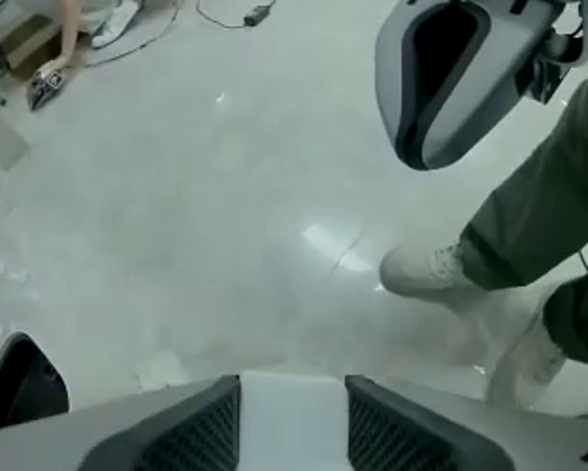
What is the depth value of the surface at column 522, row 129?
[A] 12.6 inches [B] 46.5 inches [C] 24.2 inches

C

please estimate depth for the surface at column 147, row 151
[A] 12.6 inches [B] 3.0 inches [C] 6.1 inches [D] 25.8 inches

D

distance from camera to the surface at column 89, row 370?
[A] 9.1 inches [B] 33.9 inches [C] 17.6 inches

C

